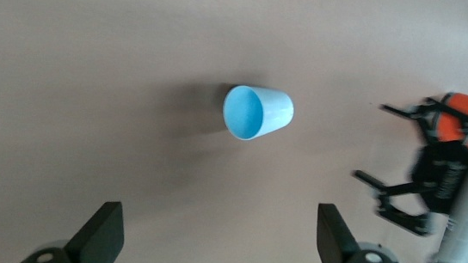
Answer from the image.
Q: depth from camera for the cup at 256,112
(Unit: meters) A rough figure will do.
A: 0.43 m
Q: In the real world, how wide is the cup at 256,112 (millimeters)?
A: 64 mm
